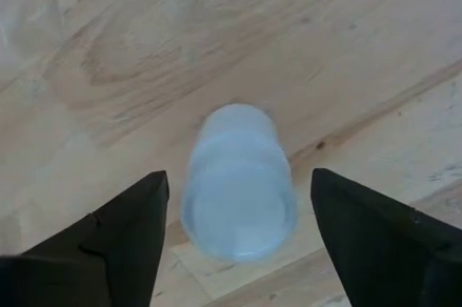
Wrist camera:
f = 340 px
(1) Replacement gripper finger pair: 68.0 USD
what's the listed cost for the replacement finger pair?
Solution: The replacement finger pair is listed at 68.0 USD.
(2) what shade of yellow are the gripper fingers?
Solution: They're black, not yellow.
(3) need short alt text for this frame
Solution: A small whitish cylindrical container on a wood-grain surface, seen between two gripper fingers.
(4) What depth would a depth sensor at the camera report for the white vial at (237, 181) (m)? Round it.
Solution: 0.10m
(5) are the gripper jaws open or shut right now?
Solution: The jaws are open, with a gap between them.
